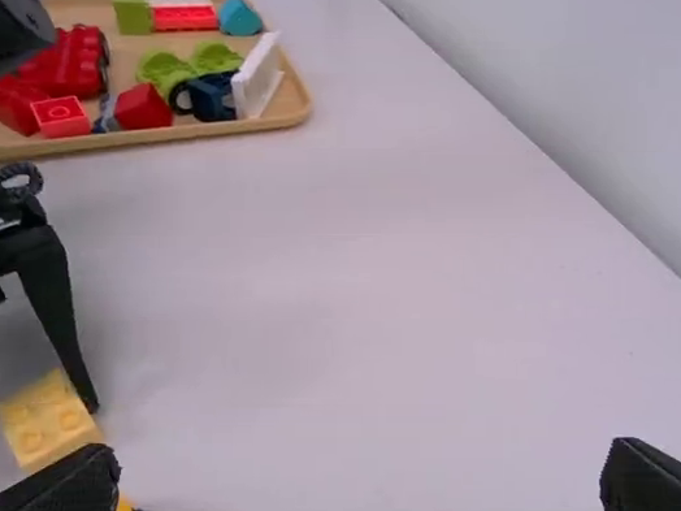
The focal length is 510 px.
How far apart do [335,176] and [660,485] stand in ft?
1.142

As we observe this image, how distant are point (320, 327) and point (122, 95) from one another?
24.9cm

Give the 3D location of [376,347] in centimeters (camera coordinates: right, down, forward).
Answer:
(2.1, 5.4, 29.4)

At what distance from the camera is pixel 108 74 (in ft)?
1.543

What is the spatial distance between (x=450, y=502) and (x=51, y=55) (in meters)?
0.455

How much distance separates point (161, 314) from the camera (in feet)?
0.977

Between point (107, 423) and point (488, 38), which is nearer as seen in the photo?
point (107, 423)

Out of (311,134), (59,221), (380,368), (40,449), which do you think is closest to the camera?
(40,449)

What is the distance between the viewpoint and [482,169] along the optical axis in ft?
1.414

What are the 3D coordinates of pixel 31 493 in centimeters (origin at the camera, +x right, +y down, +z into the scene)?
(-4.4, 3.4, 7.2)

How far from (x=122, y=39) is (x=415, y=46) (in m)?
0.310

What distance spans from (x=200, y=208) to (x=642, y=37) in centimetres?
35.1

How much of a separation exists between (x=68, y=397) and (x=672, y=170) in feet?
1.383

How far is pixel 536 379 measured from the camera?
0.288m

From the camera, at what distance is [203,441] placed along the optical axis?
0.808ft

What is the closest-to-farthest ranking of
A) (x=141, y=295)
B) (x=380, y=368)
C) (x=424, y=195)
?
(x=380, y=368), (x=141, y=295), (x=424, y=195)

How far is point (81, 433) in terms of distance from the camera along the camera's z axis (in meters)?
0.224

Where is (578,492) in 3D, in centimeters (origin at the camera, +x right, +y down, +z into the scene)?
(11.9, 11.8, 24.2)

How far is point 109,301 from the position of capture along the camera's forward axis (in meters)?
0.301

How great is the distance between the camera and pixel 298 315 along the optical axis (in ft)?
1.001

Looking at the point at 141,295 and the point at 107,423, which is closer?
the point at 107,423

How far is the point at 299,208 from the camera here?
373 millimetres
